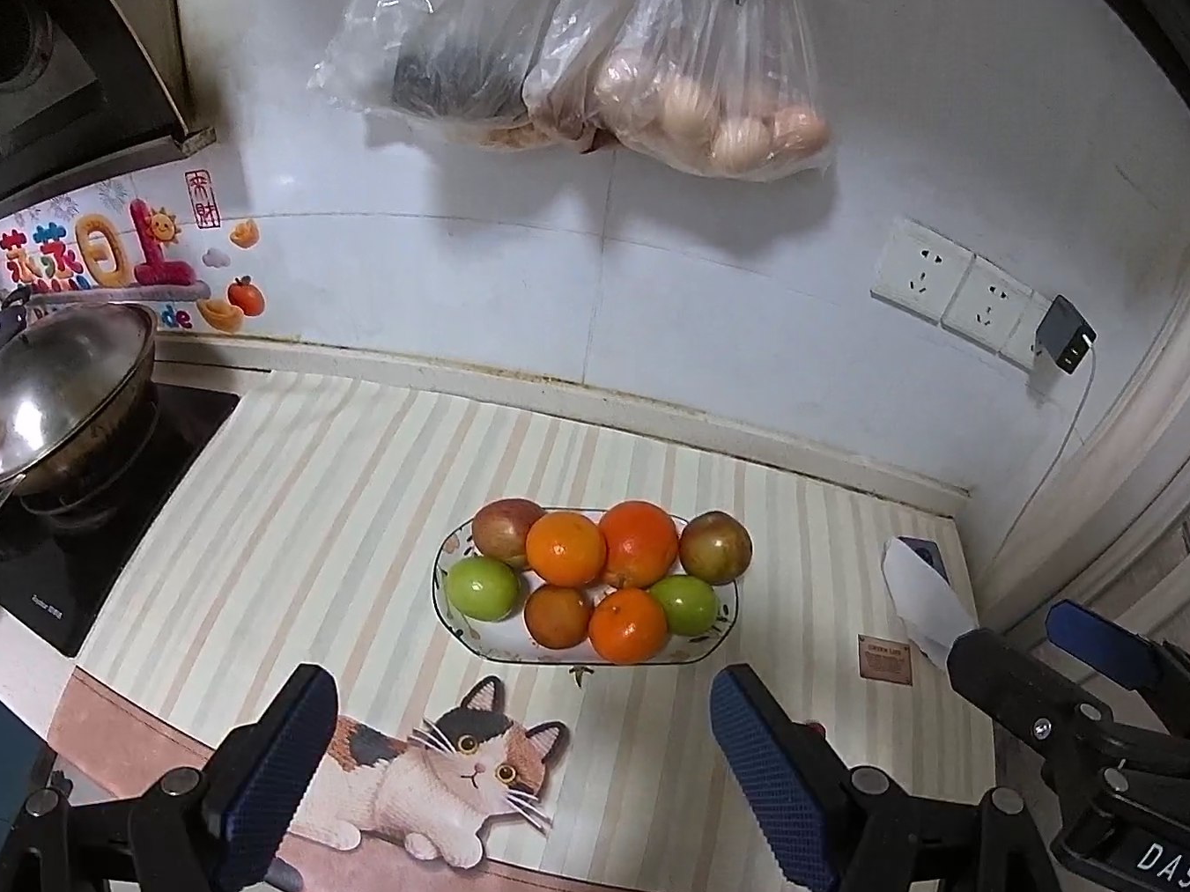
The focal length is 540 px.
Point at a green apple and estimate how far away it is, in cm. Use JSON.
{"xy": [484, 588], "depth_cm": 43.0}
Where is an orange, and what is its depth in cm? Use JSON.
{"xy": [563, 544], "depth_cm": 41.4}
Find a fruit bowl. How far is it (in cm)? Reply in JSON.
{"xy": [505, 639], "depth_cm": 45.0}
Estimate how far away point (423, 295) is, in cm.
54.8
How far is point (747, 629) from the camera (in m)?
0.47
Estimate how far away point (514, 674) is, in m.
0.44
